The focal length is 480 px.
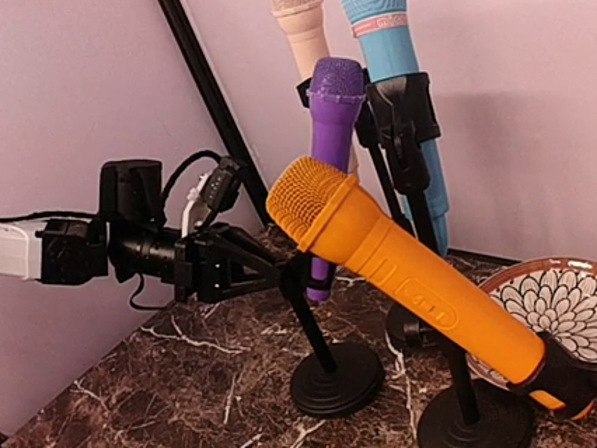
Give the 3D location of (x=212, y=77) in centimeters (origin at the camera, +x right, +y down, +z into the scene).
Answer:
(-17.4, -29.3, 92.5)

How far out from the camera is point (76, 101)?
78.8cm

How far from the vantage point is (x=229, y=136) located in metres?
0.976

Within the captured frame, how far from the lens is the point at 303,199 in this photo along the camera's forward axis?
24.9 cm

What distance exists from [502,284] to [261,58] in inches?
20.96

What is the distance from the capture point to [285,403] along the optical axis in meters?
0.542

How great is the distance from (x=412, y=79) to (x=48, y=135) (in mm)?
698

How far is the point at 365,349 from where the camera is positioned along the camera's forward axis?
546 millimetres

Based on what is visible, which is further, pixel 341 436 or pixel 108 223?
pixel 108 223

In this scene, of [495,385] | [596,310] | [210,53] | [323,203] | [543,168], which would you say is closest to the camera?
[323,203]

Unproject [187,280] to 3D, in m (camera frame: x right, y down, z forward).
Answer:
(-0.110, 0.055, 0.465)

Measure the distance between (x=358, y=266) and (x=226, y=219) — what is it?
0.785m

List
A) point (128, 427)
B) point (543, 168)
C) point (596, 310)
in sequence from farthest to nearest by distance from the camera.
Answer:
1. point (128, 427)
2. point (543, 168)
3. point (596, 310)

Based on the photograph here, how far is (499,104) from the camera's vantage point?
0.511 metres

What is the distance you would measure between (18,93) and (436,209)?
740 millimetres

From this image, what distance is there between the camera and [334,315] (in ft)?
2.146

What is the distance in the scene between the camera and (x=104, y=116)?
32.51 inches

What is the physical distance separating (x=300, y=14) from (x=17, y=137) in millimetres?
578

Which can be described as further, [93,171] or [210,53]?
[210,53]

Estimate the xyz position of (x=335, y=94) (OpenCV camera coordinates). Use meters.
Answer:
(0.030, -0.107, 0.386)

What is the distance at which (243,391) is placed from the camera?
1.932 feet

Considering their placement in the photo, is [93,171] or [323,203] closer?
[323,203]

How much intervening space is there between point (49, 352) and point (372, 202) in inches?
30.36
